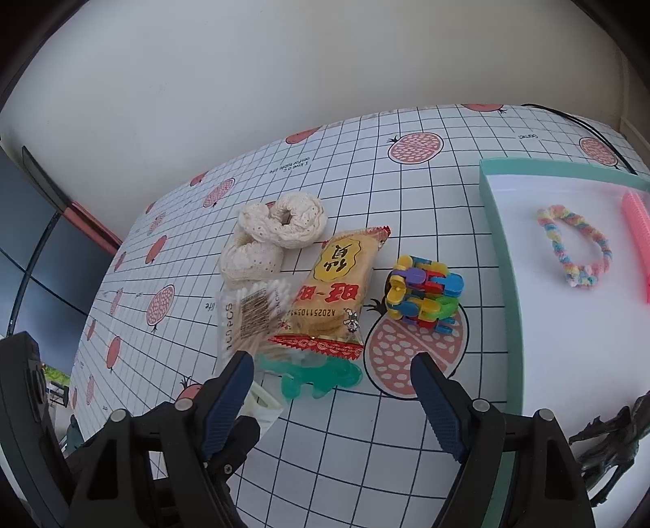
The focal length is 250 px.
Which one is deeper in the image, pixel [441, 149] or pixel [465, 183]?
pixel [441, 149]

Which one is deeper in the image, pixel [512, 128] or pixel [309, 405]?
pixel [512, 128]

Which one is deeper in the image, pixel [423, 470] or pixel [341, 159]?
pixel [341, 159]

